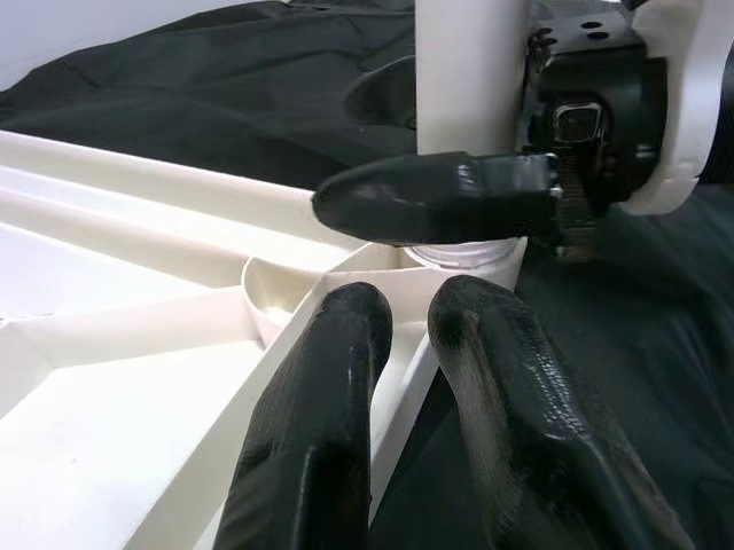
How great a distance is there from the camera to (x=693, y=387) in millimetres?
183

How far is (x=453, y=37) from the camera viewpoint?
0.136 metres

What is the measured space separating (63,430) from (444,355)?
16.6cm

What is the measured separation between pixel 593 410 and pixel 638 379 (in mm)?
152

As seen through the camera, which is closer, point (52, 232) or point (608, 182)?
point (608, 182)

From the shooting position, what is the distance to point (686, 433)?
17.0 cm

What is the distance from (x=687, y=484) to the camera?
157mm

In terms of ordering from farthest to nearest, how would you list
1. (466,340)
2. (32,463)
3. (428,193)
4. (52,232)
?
(52,232)
(32,463)
(428,193)
(466,340)

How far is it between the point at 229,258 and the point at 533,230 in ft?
0.469

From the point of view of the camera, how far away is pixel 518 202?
4.74 inches

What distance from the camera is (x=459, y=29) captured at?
135mm

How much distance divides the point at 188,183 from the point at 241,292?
0.075 m

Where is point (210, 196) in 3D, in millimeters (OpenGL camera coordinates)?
(-76, 37, -223)

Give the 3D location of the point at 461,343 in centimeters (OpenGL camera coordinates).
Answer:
(1.5, -1.2, -7.8)

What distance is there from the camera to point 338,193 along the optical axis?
12.5 centimetres

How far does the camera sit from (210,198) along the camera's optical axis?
0.739 feet

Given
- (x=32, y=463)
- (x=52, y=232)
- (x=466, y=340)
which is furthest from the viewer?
(x=52, y=232)

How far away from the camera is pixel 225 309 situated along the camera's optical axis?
0.188 metres

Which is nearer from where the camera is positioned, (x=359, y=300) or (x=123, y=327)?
(x=359, y=300)

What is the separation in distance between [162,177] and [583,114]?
191mm

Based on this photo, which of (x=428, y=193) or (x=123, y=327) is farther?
(x=123, y=327)

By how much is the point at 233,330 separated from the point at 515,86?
13.9cm

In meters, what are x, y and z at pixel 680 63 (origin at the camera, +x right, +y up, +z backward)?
(0.081, 0.055, -0.121)
